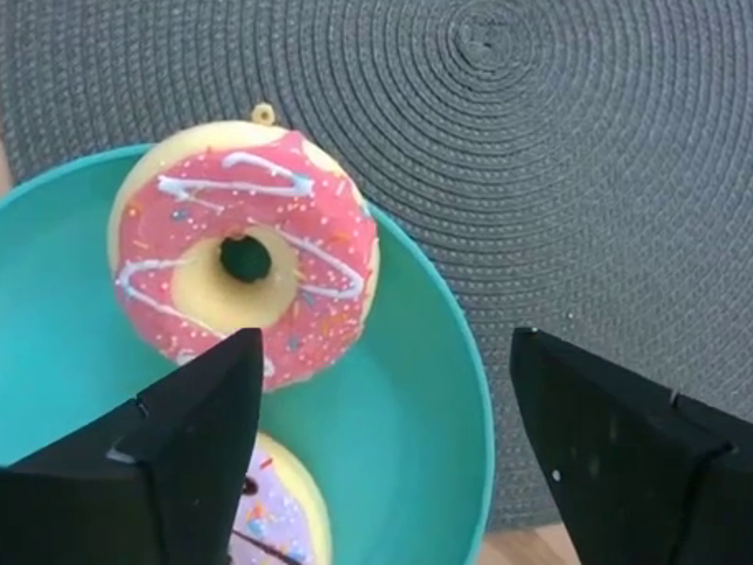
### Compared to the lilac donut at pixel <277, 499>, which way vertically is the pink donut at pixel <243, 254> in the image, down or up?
up

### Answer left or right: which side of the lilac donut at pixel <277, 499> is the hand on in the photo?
right

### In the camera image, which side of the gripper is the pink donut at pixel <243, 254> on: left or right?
left

